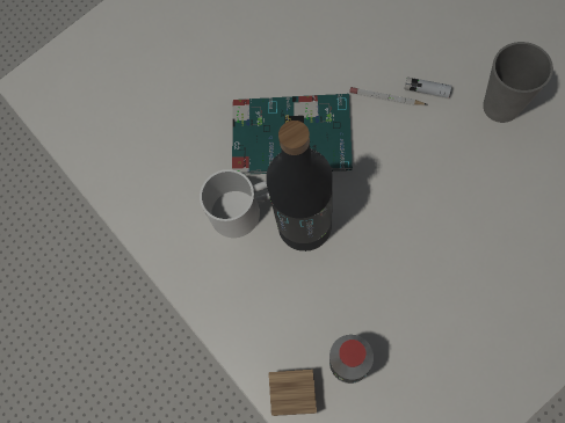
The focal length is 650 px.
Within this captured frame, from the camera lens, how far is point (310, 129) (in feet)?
3.145

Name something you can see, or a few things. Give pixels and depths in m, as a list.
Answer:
- pencil (385, 96): 0.970 m
- book (273, 111): 0.972 m
- bottle (301, 189): 0.713 m
- battery (428, 87): 0.960 m

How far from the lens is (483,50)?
992mm

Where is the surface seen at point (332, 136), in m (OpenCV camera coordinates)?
(0.072, -0.110, 0.953)

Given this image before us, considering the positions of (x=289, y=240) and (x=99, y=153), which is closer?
(x=289, y=240)

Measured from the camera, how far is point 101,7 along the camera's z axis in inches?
42.03

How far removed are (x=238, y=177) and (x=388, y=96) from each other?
26.1 cm

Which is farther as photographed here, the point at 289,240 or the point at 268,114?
the point at 268,114

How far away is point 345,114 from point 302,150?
0.337m

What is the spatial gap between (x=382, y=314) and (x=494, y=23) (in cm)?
47.8

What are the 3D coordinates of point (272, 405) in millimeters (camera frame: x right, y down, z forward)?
(-13, 241, 808)

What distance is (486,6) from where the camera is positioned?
3.331ft

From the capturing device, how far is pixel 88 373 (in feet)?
5.730

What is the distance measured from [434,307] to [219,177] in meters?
0.336

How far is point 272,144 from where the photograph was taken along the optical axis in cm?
95.5

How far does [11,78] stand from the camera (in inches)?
40.83

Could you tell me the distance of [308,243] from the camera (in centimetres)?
87.8
